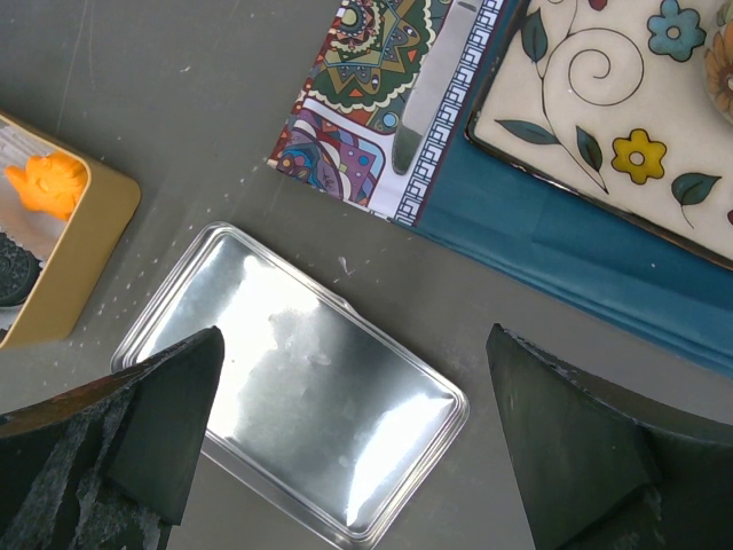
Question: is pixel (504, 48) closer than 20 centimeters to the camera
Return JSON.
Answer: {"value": false}

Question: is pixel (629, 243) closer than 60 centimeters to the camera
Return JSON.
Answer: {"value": true}

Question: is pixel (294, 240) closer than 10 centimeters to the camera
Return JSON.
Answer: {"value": false}

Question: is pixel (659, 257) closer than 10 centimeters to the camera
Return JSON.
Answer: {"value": false}

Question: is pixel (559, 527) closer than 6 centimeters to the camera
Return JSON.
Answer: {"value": false}

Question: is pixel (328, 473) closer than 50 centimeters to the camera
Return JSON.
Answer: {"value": true}

